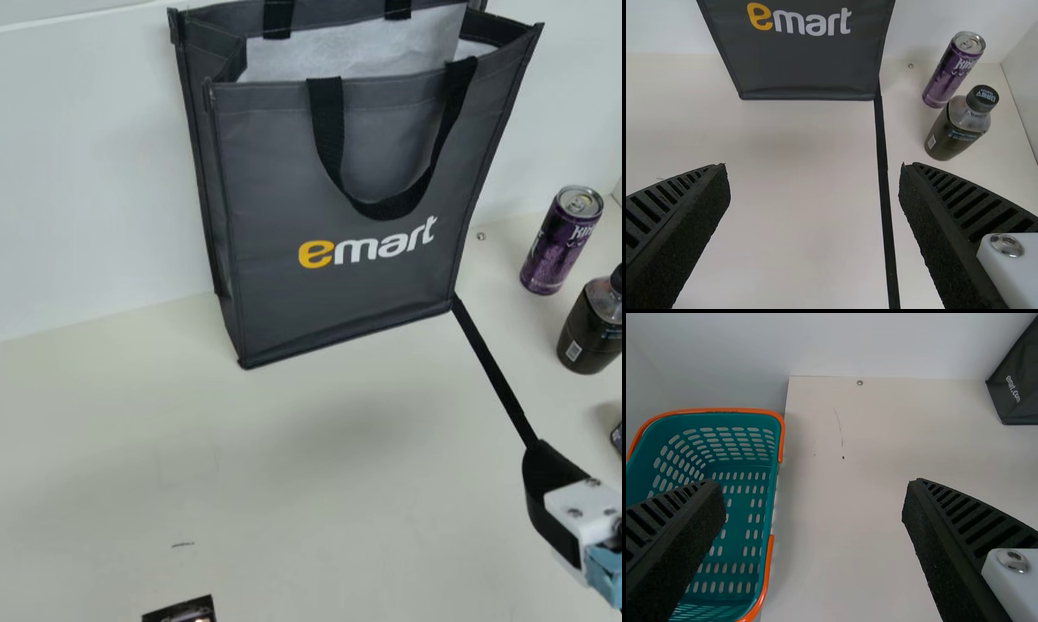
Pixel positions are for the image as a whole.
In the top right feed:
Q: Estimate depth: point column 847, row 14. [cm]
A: Estimated at 35.9 cm.
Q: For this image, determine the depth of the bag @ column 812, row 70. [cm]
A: Roughly 46.7 cm from the viewpoint.
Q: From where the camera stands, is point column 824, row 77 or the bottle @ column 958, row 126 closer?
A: That's the bottle @ column 958, row 126.
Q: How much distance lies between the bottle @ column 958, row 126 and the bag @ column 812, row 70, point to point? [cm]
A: Roughly 26.9 cm in a straight line.
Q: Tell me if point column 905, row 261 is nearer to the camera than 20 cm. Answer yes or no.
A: no
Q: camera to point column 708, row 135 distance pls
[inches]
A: Roughly 19.9 in from the viewpoint.
